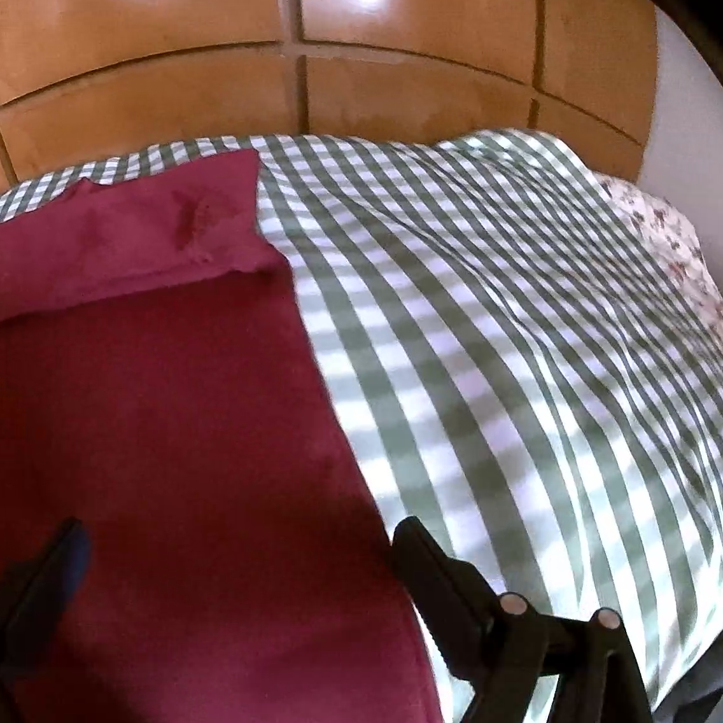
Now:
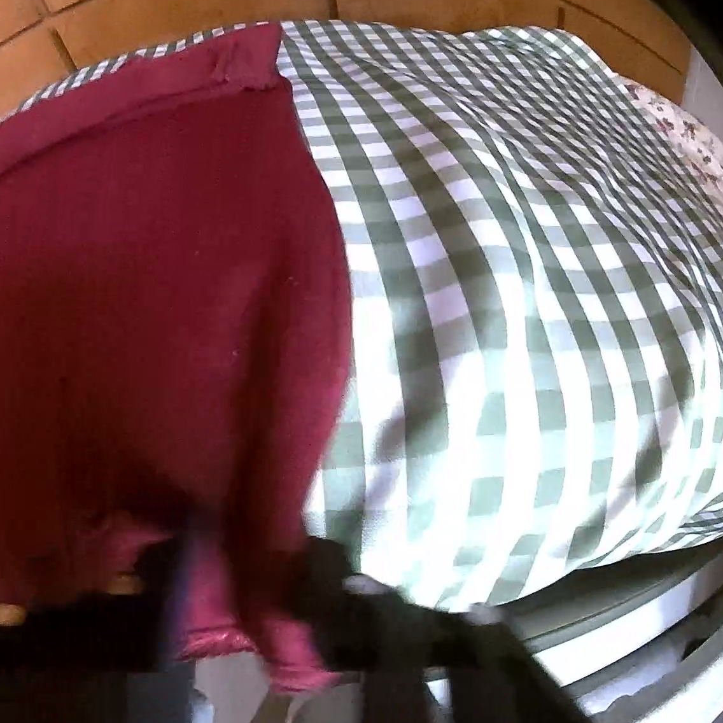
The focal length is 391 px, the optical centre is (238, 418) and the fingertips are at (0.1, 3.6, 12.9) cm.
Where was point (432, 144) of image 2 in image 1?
[456, 353]
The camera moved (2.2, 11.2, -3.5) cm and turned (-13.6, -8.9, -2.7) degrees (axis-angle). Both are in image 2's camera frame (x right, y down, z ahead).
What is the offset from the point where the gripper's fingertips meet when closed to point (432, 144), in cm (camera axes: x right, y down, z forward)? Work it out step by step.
Same point in image 1: (456, 353)
Lens distortion: too large to triangulate
Depth by eye ≈ 15.0 cm
Right of the camera ≈ 10.3 cm
Down from the camera ≈ -14.5 cm
Offset = (right, down, depth) - fingertips = (10.3, -14.5, 15.0) - (0.1, 3.6, 12.9) = (10.2, -18.1, 2.1) cm
Would the fingertips close on that exact spot? no
